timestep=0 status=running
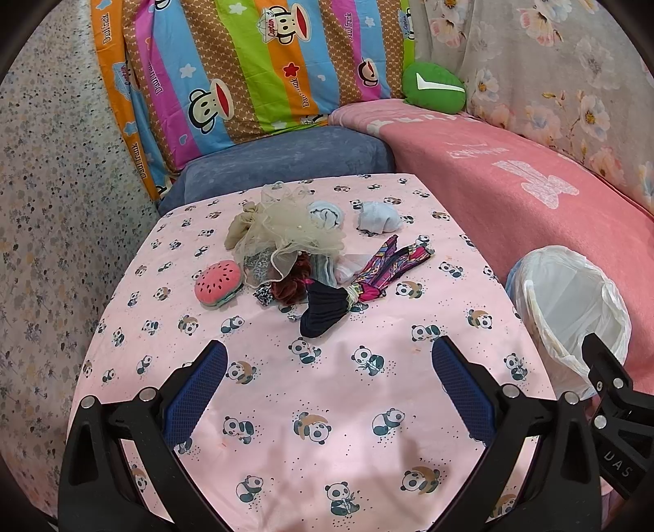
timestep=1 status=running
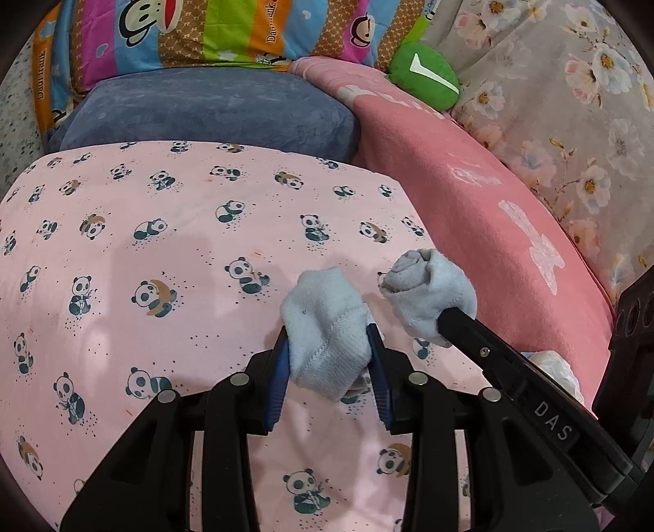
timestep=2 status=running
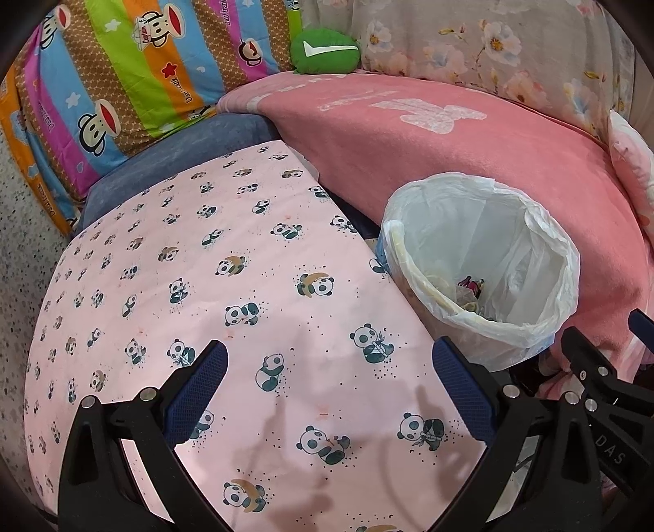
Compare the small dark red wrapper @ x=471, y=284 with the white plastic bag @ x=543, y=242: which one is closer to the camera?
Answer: The white plastic bag.
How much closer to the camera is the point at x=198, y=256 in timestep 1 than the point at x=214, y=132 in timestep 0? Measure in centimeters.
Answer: 65.7 centimeters.
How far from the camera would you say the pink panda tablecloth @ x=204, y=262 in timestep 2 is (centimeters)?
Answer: ~27.8 centimeters.
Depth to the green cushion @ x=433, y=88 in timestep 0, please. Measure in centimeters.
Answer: ~97.9 centimeters.
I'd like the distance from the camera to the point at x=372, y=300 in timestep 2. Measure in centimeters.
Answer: ~22.2 centimeters.
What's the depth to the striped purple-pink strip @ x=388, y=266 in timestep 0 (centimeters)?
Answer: ~31.8 centimeters.
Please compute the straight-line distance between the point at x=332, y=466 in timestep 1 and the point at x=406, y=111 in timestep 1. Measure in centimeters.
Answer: ~75.7 centimeters.
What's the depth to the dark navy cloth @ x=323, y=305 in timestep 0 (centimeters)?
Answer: ~25.7 centimeters.
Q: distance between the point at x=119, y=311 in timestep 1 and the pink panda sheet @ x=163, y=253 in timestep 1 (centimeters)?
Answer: ~6.2 centimeters.
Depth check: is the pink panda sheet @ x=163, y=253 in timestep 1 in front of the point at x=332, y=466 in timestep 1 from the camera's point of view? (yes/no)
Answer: No.
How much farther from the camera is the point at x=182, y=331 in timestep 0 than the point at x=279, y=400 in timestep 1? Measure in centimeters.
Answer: 21.6 centimeters.
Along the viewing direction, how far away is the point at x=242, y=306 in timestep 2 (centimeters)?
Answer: ~23.3 centimeters.
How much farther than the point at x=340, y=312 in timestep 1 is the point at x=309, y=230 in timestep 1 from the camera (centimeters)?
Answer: ~14.0 centimeters.
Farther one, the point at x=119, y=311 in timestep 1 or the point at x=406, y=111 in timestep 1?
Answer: The point at x=406, y=111 in timestep 1.
